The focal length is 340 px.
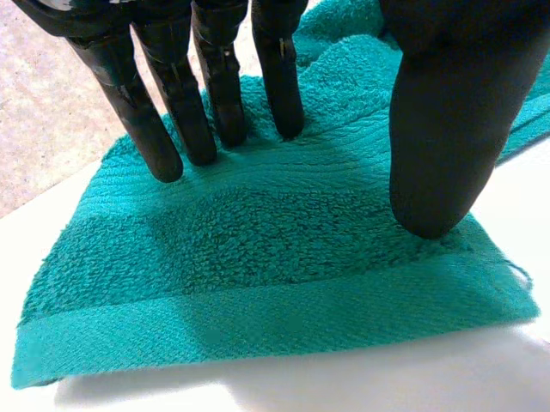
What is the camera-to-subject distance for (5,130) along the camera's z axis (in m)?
0.533

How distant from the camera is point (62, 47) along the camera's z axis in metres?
0.544

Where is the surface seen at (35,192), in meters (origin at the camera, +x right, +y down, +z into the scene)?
(-0.412, -0.028, 0.573)

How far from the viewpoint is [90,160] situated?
0.604m

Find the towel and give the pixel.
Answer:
[259,258]

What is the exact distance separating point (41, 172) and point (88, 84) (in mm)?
172

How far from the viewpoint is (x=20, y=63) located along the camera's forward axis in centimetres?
52.2

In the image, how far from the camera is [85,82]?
1.875 ft

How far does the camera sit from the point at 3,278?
27.5cm

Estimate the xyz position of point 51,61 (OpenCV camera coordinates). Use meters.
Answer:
(-0.364, -0.239, 0.541)

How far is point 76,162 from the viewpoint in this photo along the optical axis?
59.2 centimetres

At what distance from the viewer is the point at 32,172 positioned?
0.563 metres
